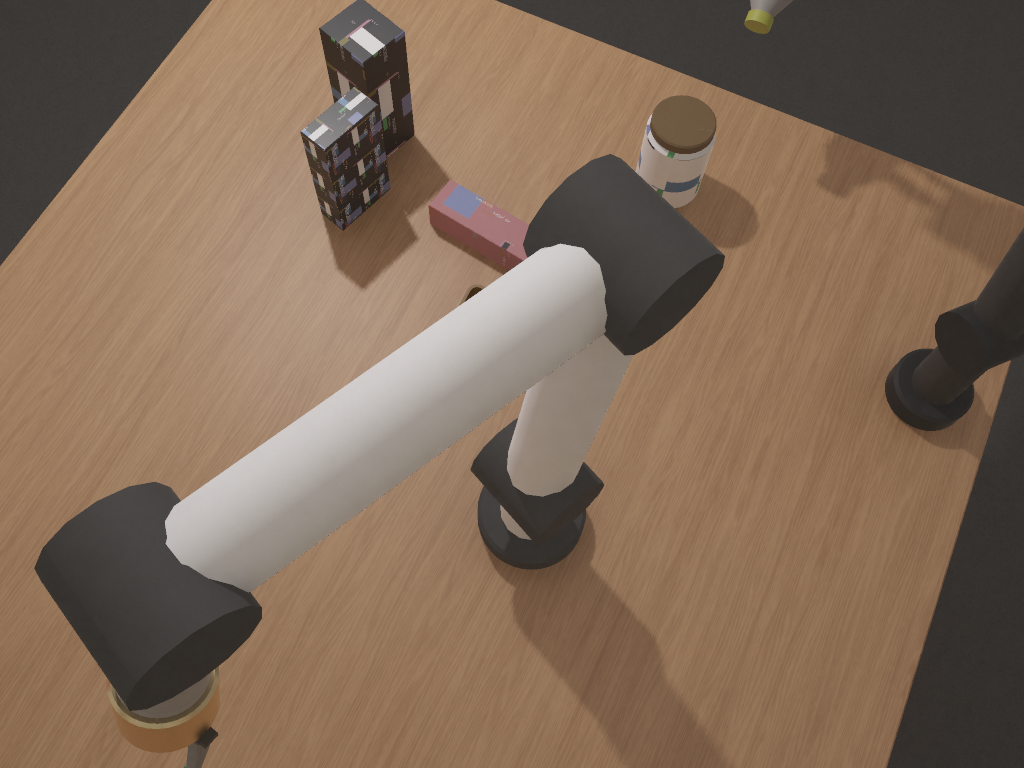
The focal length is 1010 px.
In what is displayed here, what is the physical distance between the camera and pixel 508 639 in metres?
1.065

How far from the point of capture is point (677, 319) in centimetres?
68.2

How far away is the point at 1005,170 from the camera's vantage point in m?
2.189

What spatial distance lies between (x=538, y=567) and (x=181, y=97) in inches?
30.81

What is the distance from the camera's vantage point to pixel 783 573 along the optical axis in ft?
3.614

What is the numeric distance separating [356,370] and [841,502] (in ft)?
1.891

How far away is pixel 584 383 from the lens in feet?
2.447

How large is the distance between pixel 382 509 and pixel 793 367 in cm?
51.2

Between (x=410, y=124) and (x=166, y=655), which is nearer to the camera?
(x=166, y=655)

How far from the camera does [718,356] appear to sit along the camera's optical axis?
1.204 meters

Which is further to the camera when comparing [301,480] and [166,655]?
[301,480]

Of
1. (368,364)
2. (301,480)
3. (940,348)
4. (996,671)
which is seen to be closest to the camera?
(301,480)

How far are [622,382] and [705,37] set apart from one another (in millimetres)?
1414

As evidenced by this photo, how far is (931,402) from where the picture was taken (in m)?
1.146

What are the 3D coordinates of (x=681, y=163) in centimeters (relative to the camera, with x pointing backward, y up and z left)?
(-119.1, 26.1, -20.0)

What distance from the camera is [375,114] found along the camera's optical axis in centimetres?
114.2

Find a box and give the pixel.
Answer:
[347, 157]

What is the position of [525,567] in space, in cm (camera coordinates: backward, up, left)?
(-108.4, -19.8, -1.5)
